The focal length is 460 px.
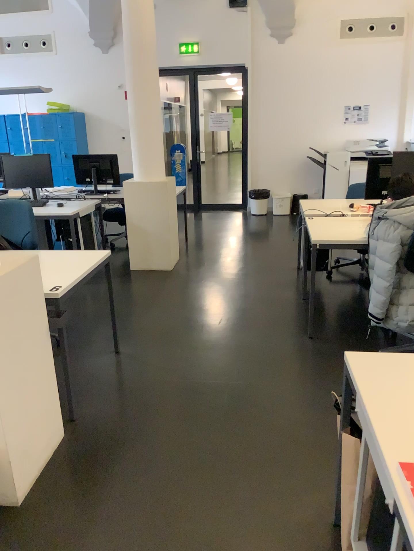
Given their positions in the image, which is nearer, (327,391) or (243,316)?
(327,391)

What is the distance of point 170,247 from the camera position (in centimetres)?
495

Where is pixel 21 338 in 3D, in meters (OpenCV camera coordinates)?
(-0.77, 0.28, 1.91)

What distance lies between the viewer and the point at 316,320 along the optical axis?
3.29 meters

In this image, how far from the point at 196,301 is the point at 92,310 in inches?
35.1

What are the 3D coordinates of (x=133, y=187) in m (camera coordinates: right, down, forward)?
(-0.76, -0.86, 4.81)

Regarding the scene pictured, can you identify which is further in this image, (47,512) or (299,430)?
(299,430)

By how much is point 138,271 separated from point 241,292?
4.17ft

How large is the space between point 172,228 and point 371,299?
257 cm

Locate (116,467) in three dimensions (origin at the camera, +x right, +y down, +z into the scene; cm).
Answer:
(-41, 90, 209)

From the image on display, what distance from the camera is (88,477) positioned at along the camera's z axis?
203 centimetres

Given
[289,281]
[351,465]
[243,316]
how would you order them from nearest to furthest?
[351,465]
[243,316]
[289,281]

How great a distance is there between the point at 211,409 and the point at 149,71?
341 cm

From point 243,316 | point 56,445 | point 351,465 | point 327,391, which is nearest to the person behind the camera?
point 351,465

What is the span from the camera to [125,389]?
270 centimetres

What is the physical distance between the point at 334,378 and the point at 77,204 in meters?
3.23

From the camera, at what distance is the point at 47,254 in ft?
9.45

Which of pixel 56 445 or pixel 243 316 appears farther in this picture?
pixel 243 316

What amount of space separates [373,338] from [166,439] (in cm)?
170

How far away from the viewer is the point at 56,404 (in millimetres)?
2221

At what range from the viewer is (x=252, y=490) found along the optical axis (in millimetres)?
1928

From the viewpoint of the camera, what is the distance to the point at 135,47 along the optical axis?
14.4ft

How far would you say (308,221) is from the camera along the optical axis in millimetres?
3602
